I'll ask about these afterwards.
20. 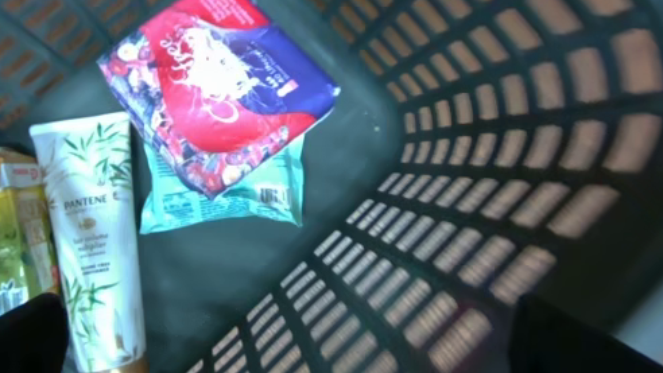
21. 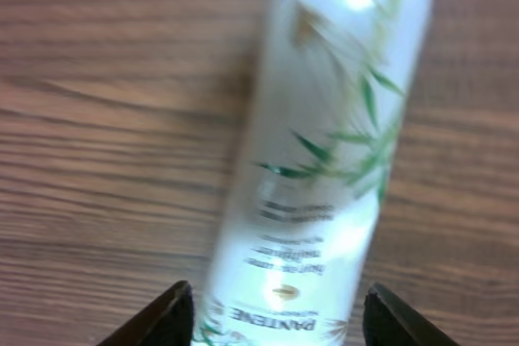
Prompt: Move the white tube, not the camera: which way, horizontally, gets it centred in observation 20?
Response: Right.

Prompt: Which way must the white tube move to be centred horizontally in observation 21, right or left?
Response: Left.

